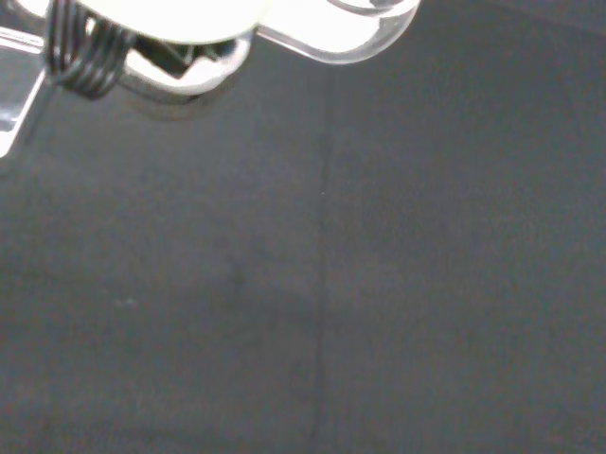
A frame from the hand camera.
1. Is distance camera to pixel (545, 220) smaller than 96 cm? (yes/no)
yes
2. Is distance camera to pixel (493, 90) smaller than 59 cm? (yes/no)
yes
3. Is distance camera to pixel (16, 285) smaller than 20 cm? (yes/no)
no
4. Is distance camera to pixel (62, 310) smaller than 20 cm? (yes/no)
no
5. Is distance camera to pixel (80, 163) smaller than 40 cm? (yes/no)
yes
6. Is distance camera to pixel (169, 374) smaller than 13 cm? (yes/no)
no
